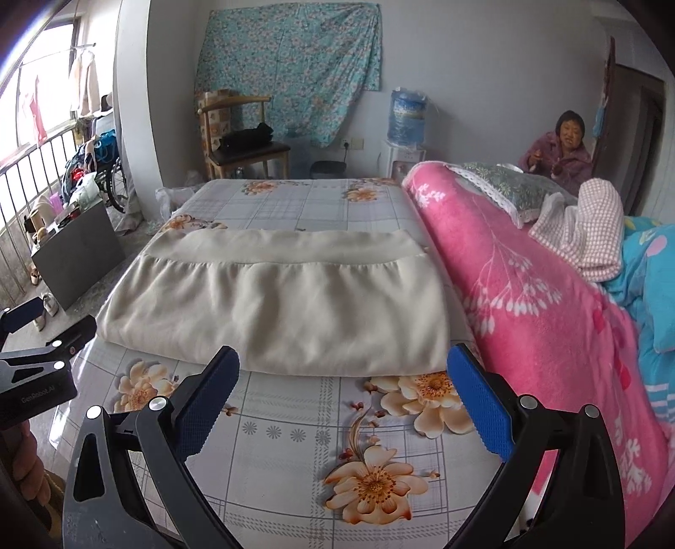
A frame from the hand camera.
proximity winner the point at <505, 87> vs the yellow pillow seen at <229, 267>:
not in frame
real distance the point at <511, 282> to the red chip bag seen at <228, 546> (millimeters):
not visible
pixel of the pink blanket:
<527, 304>
